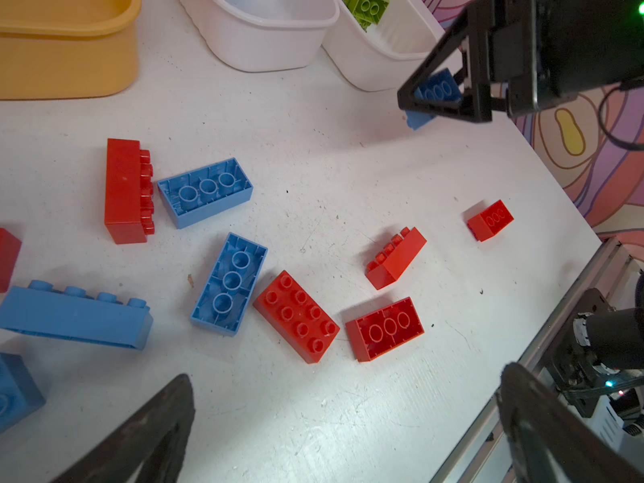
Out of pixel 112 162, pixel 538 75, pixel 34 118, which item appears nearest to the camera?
pixel 538 75

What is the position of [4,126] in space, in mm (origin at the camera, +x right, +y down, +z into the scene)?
(-230, -77, 197)

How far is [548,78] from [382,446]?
266 millimetres

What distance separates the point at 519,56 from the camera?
15.5 cm

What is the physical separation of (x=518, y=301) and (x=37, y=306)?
0.45m

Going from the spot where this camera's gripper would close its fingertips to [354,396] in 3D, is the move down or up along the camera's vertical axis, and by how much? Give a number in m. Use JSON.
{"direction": "down", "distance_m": 0.068}

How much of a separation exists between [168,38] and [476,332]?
44.3 centimetres

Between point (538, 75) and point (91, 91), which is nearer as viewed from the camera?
point (538, 75)

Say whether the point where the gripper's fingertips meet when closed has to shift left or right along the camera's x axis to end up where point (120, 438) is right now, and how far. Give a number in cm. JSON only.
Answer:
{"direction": "left", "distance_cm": 5.0}

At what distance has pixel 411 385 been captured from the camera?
0.798 feet

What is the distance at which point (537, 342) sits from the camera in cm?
33.0

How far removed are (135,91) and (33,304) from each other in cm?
19.2

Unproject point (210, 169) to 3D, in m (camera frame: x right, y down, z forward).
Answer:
(-0.092, -0.056, 0.224)

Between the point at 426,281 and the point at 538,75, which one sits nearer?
the point at 538,75

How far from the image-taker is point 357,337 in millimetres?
222

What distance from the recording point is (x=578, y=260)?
0.44 meters

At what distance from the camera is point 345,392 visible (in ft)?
0.72

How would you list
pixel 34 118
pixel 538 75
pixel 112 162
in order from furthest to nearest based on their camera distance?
pixel 34 118, pixel 112 162, pixel 538 75

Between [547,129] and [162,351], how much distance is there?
2.482ft

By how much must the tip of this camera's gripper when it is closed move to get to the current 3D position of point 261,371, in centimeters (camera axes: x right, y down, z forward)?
(-4.5, 4.0, 10.6)

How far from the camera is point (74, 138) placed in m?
0.21

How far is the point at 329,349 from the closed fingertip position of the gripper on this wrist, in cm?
13.6

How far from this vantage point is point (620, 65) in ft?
0.48

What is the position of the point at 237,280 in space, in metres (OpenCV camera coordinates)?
(-0.063, 0.027, 0.203)

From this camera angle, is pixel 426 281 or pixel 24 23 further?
pixel 426 281

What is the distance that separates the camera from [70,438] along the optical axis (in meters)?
0.15

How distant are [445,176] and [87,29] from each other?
1.287 ft
